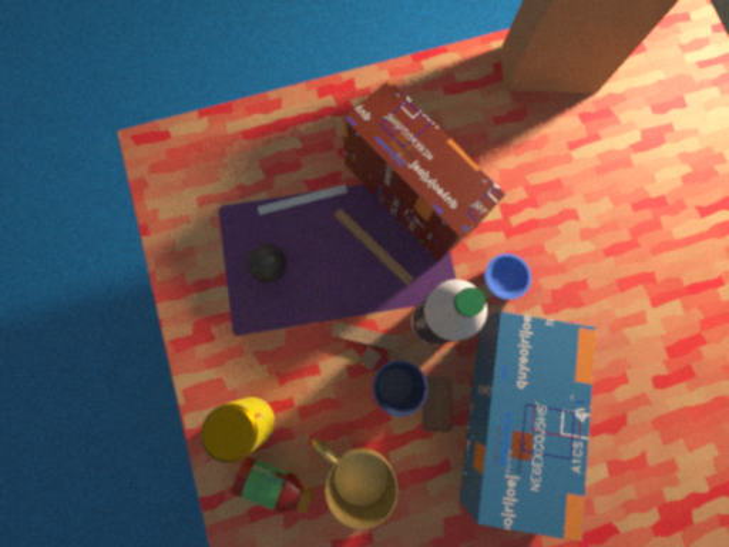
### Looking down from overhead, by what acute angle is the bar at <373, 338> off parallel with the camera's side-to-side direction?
14°

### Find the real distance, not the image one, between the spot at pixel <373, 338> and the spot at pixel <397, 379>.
6.8 cm

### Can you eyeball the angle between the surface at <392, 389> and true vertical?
90°

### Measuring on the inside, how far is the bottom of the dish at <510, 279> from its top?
2.3 cm

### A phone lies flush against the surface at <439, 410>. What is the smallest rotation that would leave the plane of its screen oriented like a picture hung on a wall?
90°

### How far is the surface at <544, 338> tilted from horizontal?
0°

